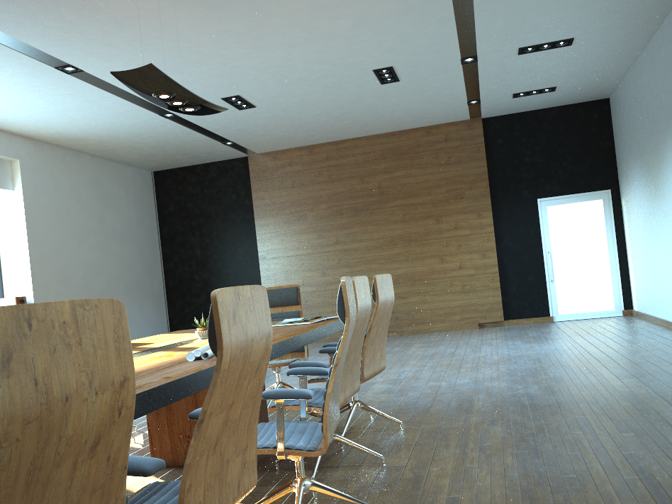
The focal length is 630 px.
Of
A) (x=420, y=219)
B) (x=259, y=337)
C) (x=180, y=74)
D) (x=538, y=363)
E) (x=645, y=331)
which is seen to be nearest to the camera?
(x=259, y=337)

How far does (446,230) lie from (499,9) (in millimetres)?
5158

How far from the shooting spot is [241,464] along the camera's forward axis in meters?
2.11

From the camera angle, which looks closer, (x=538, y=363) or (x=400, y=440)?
(x=400, y=440)

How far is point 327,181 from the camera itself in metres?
11.8

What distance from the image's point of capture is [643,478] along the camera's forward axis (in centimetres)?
298

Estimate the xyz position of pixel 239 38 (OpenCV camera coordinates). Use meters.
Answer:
(-0.99, -2.21, 6.60)

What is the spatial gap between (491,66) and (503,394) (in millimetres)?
4854

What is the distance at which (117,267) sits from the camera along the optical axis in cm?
1121

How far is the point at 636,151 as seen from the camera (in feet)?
30.3

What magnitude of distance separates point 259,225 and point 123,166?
2733 millimetres

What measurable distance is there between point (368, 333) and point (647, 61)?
6250mm

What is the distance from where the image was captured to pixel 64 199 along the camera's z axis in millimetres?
10053

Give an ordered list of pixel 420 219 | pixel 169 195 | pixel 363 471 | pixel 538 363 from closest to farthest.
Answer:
pixel 363 471, pixel 538 363, pixel 420 219, pixel 169 195

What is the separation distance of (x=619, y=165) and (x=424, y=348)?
4.70 metres

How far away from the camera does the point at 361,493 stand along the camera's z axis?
3210 millimetres

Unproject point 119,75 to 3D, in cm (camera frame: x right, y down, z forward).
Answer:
(-140, -114, 412)

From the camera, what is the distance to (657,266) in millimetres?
8746

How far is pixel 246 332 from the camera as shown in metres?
1.95

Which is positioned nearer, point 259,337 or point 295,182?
point 259,337

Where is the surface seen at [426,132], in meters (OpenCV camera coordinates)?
(1.63, -2.15, 11.38)

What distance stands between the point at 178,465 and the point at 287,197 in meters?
8.24

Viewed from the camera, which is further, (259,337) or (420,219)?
(420,219)
